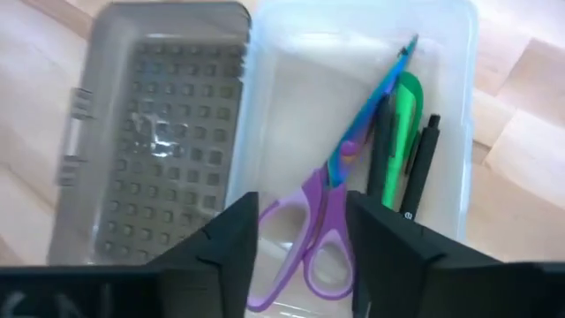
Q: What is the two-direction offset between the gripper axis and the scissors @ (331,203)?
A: right 2.2 centimetres, down 3.8 centimetres
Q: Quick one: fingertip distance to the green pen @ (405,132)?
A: roughly 10.8 centimetres
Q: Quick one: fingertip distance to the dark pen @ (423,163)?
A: roughly 10.9 centimetres
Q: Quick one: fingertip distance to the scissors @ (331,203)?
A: roughly 8.3 centimetres
